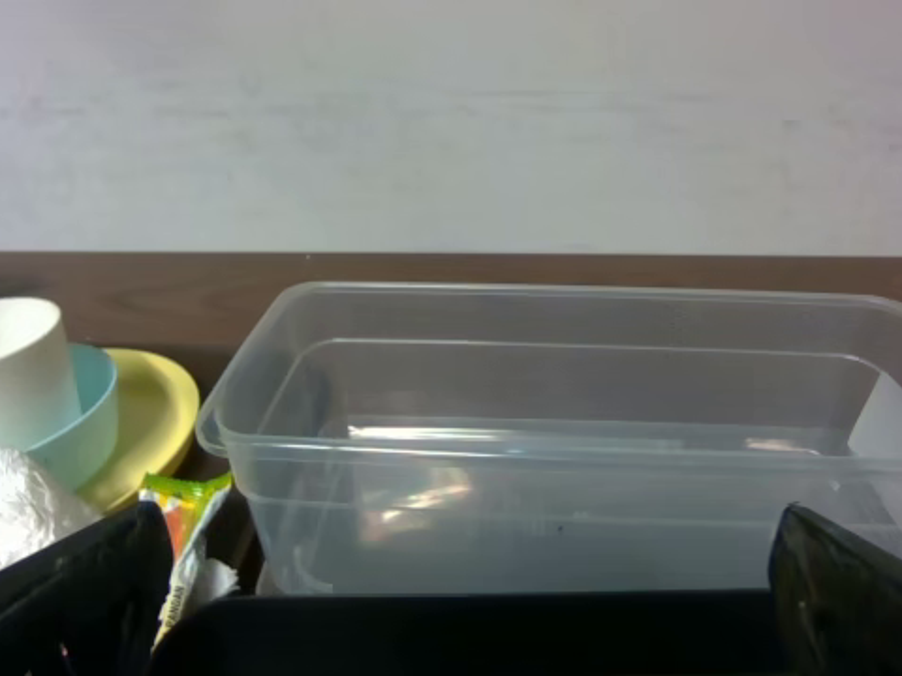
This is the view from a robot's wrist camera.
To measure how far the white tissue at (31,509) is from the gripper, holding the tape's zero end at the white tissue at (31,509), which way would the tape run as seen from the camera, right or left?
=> Right
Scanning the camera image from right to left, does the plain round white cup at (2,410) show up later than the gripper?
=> Yes
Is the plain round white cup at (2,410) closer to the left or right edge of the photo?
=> Left
